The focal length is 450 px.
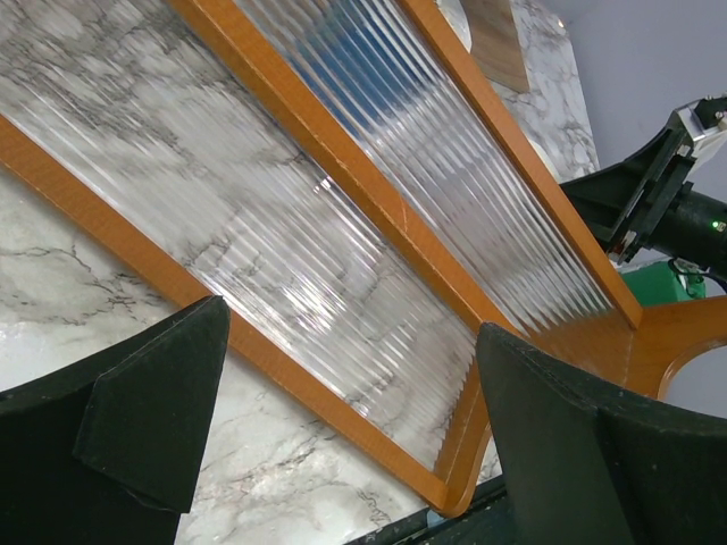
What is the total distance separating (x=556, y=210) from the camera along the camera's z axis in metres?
0.300

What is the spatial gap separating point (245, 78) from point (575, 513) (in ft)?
0.561

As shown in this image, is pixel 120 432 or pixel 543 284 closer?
pixel 120 432

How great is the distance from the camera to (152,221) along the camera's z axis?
28.3 centimetres

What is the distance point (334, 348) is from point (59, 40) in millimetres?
273

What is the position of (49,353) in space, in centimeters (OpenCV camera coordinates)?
(-17.1, 4.1, 23.7)

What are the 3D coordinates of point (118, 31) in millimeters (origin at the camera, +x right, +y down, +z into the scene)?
(-167, -166, 296)

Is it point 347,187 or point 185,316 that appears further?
point 347,187

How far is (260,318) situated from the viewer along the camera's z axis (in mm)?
319

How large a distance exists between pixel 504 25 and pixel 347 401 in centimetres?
59.5

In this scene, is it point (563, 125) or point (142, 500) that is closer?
point (142, 500)

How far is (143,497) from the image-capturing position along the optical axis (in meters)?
0.095

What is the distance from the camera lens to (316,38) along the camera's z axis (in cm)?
20.6

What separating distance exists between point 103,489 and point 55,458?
17 millimetres

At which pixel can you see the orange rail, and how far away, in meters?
(297, 375), 0.304 meters

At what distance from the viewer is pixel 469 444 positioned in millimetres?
388

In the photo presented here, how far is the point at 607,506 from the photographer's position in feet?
0.221

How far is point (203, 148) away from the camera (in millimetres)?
318
